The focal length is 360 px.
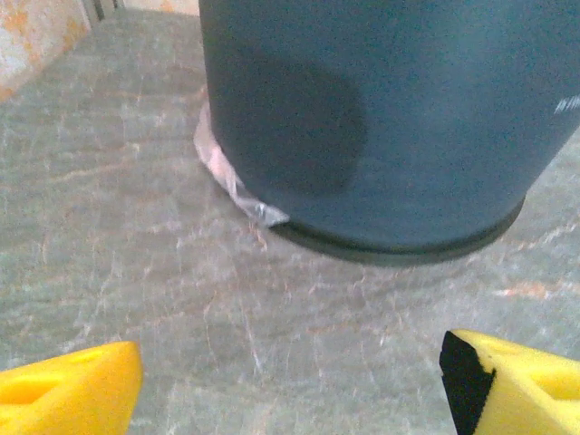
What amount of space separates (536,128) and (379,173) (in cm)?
6.3

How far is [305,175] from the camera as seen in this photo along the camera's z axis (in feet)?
0.564

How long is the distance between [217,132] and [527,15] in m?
0.155

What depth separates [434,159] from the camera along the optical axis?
146 millimetres

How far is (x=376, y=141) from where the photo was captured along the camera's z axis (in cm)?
14.5

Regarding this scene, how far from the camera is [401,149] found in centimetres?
14.4

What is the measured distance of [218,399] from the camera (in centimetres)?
15.0

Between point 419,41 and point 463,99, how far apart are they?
0.090ft

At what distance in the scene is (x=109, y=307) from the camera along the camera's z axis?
17.4 cm

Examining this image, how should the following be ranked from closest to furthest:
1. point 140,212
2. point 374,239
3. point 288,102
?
point 288,102, point 374,239, point 140,212

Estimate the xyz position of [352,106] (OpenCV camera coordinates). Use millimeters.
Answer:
(26, -43, 137)

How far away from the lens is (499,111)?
0.129 meters

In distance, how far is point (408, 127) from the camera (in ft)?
0.448

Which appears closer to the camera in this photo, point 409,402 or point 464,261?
point 409,402

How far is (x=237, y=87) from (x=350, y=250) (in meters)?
0.102

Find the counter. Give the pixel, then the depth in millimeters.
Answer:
(137, 227), 207 millimeters

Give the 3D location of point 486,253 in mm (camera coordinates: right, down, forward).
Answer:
(118, 21, 208)

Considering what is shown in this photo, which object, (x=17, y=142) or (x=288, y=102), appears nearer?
(x=288, y=102)
